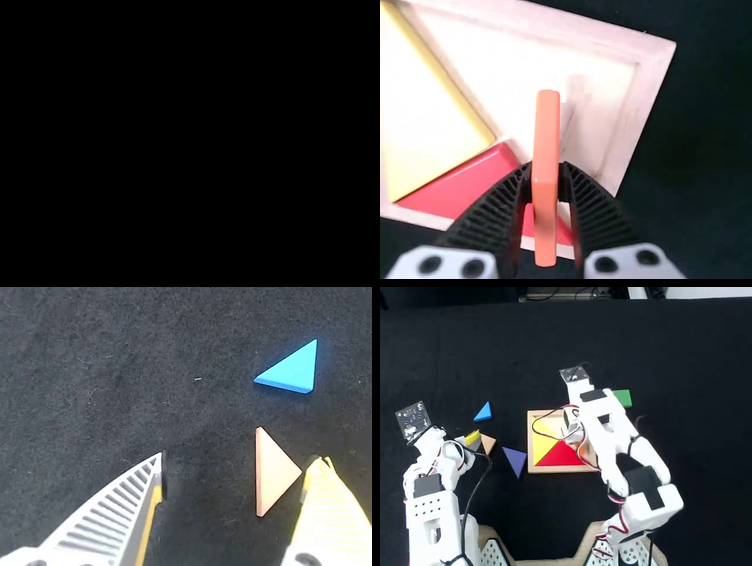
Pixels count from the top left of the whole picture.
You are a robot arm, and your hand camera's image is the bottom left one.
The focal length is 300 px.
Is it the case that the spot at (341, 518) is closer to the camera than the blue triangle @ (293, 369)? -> yep
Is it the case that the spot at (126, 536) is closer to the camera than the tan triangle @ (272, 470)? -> yep
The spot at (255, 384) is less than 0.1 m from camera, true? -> nope
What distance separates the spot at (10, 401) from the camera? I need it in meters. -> That's 0.158 m.
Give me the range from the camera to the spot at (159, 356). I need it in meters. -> Estimated at 0.174 m.
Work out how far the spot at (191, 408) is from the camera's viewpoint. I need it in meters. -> That's 0.171 m.
